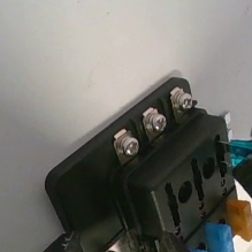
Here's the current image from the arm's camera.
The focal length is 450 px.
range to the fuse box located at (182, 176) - 0.148 metres.
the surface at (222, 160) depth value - 0.165 metres.
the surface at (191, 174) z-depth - 0.152 metres.
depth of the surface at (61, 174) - 0.132 metres.
